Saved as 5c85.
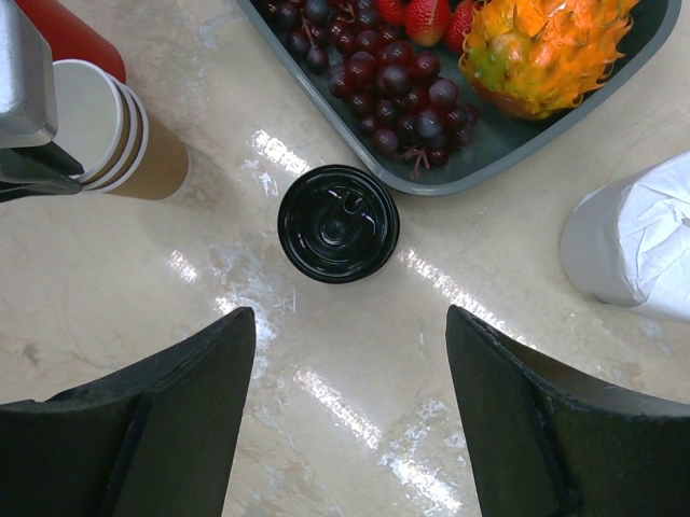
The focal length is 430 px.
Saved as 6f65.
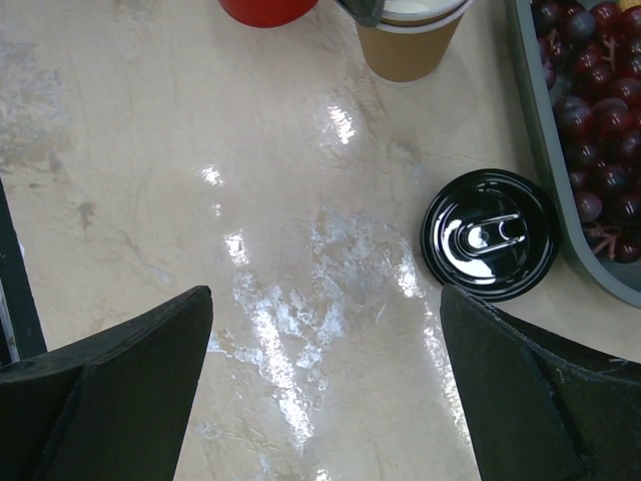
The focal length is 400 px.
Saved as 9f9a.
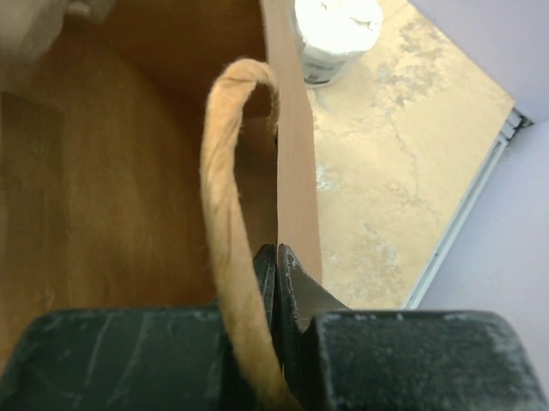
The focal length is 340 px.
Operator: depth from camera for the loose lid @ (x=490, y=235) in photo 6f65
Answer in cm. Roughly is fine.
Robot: 28
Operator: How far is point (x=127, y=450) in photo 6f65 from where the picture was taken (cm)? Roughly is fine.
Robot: 9
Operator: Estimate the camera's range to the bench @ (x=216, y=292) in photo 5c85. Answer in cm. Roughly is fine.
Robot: 39
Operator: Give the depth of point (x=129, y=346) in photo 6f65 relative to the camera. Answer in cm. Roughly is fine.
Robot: 9
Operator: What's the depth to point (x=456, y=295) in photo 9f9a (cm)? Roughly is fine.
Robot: 51
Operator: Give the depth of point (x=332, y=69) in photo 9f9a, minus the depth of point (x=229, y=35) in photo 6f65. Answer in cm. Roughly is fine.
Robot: 11
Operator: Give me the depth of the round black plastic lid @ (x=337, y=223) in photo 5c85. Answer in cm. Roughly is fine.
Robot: 34
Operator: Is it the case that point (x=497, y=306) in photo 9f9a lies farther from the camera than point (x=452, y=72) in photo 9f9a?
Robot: no
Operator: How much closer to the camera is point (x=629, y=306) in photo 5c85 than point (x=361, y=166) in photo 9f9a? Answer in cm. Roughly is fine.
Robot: 26
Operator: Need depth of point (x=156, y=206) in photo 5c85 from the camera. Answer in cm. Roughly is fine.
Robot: 40
